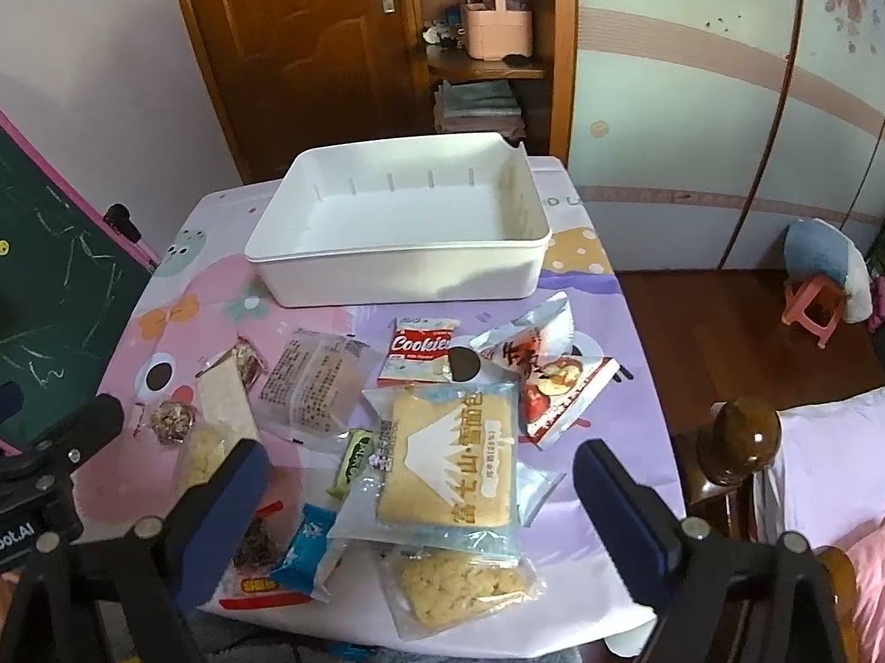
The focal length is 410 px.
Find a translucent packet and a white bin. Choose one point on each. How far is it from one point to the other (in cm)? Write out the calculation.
Translucent packet: at (435, 481), depth: about 27.0 cm
White bin: at (431, 216), depth: about 53.4 cm
Gap across the image: about 26.1 cm
Depth gap = 53.4 - 27.0 = 26.4 cm
Distance = sqrt(gap across the image^2 + depth gap^2) = sqrt(26.1^2 + 26.4^2) = 37.1 cm
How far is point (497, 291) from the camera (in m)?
0.413
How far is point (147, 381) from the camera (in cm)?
41.3
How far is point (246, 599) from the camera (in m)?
0.250
